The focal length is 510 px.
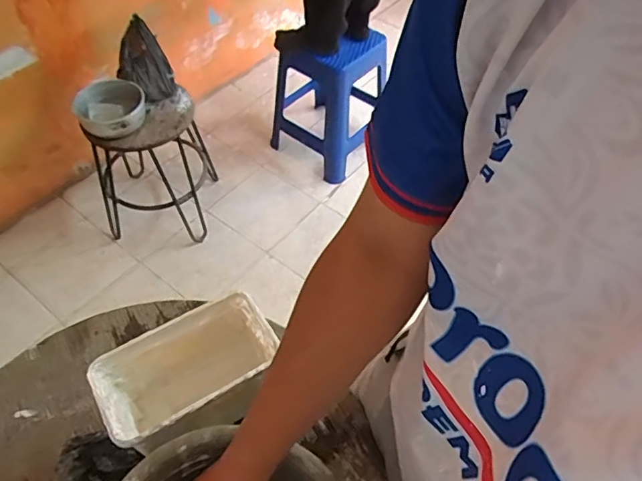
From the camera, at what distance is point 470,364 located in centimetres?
31.8

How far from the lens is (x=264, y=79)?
2.376 meters

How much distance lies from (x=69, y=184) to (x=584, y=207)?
2.024 m

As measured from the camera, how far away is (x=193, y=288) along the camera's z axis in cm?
171.1

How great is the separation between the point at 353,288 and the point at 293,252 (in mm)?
1342

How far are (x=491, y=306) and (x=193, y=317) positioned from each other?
0.414 metres

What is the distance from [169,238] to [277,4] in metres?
1.232

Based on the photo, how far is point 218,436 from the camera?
505mm

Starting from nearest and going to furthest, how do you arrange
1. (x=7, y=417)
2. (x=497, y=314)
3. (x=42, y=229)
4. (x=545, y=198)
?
(x=545, y=198) → (x=497, y=314) → (x=7, y=417) → (x=42, y=229)

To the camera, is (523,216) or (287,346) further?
(287,346)

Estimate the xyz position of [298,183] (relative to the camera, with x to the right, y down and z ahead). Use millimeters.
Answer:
(-88, -224, 1983)

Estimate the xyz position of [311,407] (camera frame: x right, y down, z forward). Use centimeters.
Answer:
(-0.9, 14.8, 44.6)

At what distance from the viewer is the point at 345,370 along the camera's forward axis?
443mm

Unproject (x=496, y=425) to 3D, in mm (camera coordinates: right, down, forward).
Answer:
(105, 110, 302)

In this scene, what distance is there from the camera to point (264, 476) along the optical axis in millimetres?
449

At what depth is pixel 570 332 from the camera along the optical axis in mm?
244

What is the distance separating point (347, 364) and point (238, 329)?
27.0 cm

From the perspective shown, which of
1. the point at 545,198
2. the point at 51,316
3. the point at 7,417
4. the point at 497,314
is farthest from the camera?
the point at 51,316

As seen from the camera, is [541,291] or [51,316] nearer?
[541,291]

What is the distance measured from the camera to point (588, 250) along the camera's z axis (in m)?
0.217

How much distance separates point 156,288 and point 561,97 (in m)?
1.668

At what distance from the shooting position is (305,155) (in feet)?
6.772

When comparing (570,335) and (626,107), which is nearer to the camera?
(626,107)
